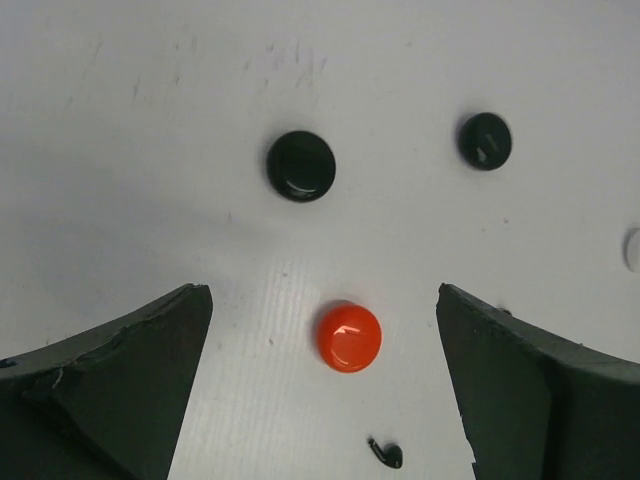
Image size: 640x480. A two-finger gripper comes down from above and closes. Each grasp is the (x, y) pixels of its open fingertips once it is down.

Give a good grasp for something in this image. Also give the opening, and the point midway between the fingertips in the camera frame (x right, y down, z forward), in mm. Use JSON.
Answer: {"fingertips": [[275, 122], [319, 213]], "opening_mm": 70, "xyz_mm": [-16, -52, 274]}

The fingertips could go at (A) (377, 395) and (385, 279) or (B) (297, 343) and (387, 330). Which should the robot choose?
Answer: B

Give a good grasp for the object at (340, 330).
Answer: [[322, 380], [365, 293]]

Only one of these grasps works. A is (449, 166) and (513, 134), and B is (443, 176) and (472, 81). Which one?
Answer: A

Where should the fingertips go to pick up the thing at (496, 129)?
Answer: [[470, 103], [489, 183]]

